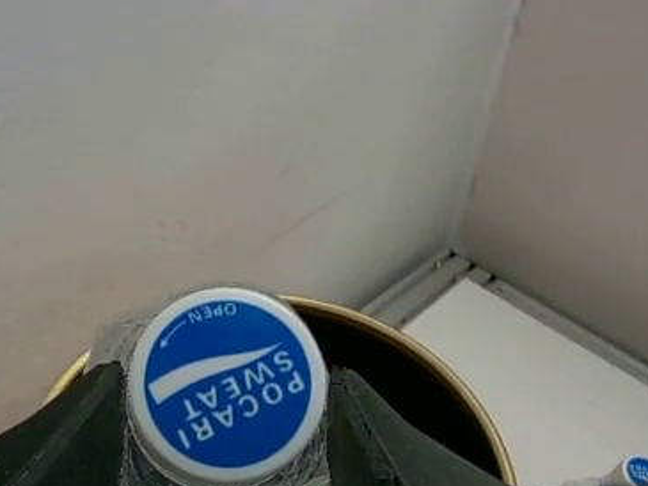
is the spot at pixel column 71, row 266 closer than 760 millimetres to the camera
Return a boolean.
true

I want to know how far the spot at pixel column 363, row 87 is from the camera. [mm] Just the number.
610

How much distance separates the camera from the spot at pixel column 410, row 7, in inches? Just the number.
24.1

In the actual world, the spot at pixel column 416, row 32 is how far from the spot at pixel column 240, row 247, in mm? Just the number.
247

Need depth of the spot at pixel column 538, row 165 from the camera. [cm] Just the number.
82.7

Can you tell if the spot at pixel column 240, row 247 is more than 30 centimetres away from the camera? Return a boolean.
true

